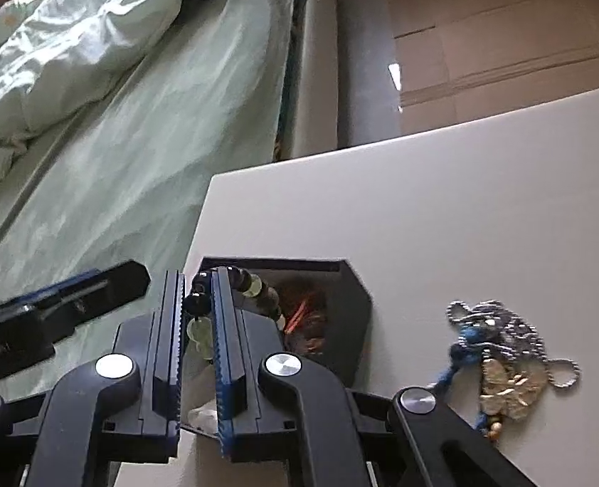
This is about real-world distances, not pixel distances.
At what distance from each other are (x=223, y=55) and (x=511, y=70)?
2.255 ft

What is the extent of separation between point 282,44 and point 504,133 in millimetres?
485

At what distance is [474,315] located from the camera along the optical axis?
9.89 inches

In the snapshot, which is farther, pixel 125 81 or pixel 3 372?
pixel 125 81

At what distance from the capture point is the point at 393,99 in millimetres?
1002

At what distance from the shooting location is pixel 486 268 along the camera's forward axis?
10.46 inches

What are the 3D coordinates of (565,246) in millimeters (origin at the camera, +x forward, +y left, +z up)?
(244, -173, -10)

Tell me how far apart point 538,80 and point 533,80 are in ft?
0.034

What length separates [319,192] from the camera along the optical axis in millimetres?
358

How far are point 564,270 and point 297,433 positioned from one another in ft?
0.769

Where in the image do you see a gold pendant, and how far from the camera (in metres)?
(515, 388), 0.219 metres

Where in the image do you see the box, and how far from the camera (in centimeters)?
(342, 321), 24.4 centimeters

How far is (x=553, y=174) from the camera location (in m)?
0.268

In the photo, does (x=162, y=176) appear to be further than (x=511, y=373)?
Yes

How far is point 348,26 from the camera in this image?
1.221 metres

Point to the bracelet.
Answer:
(268, 299)

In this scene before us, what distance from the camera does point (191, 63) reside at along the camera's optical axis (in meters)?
0.588

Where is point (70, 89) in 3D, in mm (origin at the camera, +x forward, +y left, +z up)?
(665, 403, 270)

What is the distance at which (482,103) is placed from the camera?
87.0cm

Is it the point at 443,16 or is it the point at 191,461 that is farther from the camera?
the point at 443,16
